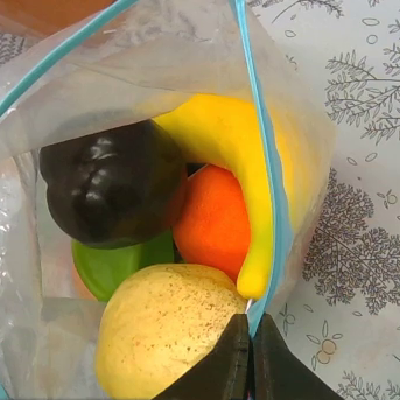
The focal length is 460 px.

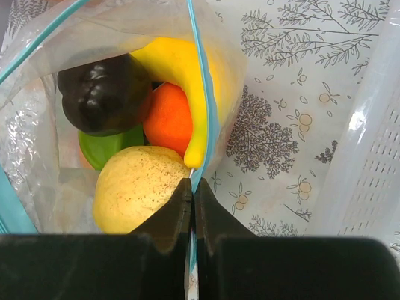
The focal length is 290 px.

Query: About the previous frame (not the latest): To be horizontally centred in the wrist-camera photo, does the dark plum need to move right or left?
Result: right
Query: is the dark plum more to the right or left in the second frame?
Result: left
